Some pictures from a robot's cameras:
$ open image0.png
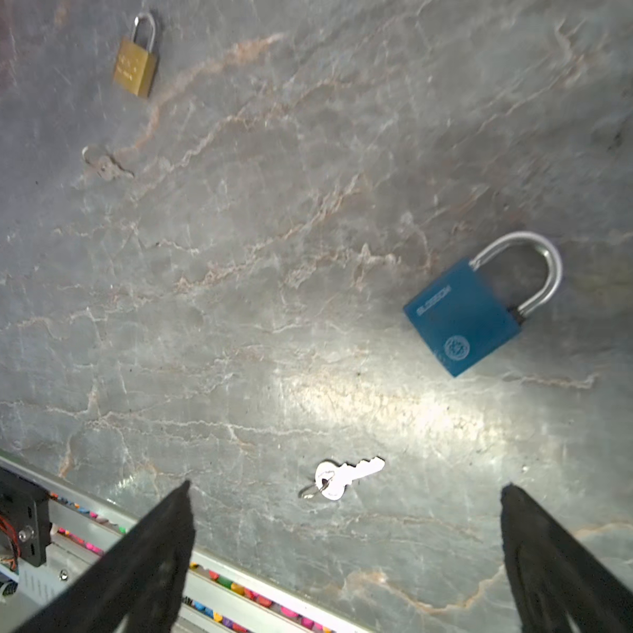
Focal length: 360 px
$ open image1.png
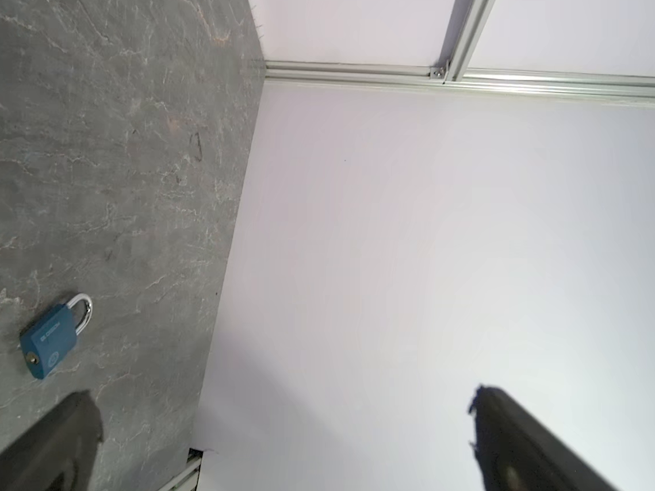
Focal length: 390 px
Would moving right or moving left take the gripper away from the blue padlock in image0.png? Left.
